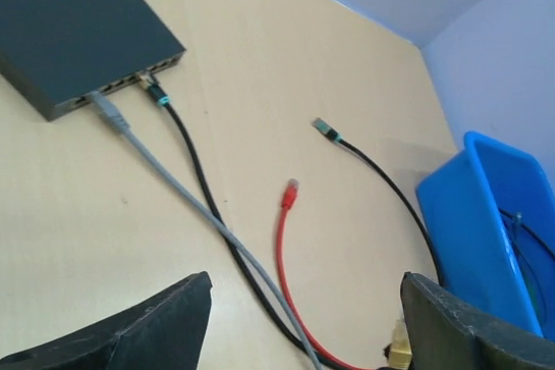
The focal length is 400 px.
(1) Left or right: which way must the jaws travel to line up with the dark TP-LINK switch? Tell me briefly.
Solution: Left, no doubt.
(2) Advance the TCP 100 mm along its approach direction: would it remain short of the dark TP-LINK switch? (Y/N)
Solution: Y.
